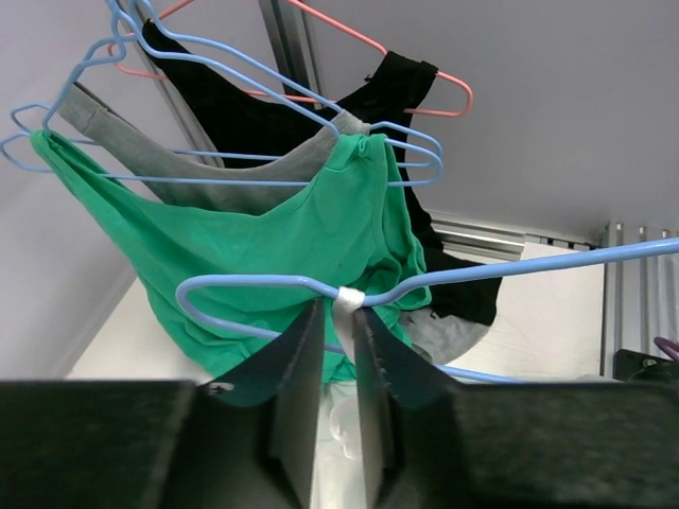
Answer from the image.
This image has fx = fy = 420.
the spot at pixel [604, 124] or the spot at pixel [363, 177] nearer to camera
the spot at pixel [363, 177]
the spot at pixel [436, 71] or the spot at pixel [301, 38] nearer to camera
the spot at pixel [436, 71]
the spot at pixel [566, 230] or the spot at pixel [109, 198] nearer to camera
the spot at pixel [109, 198]
